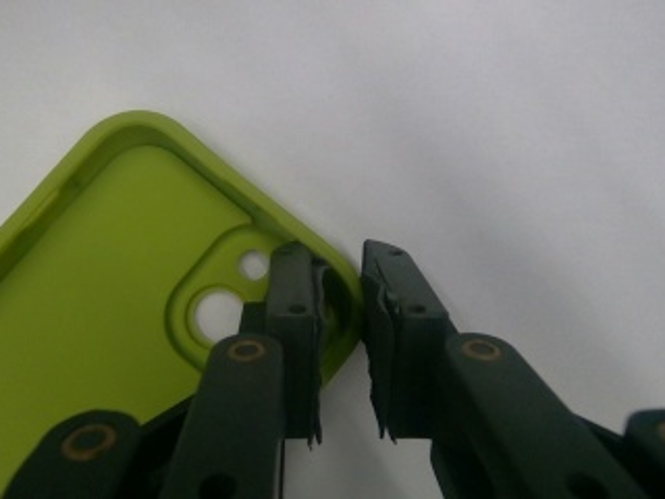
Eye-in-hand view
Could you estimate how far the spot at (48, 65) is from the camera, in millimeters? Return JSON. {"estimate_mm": 110}
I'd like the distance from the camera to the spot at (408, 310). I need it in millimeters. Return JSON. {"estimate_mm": 73}
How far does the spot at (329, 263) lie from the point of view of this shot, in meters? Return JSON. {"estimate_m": 0.088}
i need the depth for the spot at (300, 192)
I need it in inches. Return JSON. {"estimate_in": 4.5}
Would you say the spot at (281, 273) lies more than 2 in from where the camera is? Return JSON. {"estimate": true}
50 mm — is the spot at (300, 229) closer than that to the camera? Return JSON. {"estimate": false}
